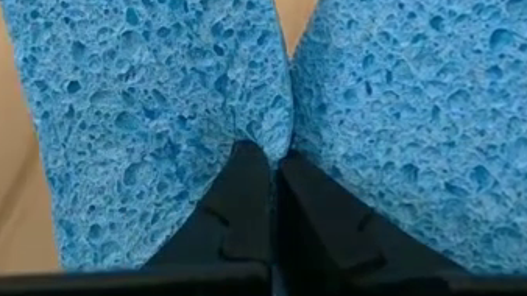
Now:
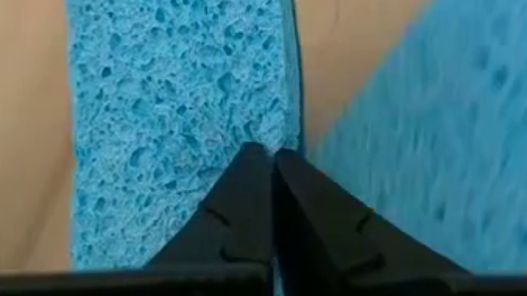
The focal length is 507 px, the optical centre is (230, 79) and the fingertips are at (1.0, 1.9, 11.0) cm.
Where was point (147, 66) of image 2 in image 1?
[125, 75]
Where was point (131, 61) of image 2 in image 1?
[104, 71]
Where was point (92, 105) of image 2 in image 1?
[62, 124]
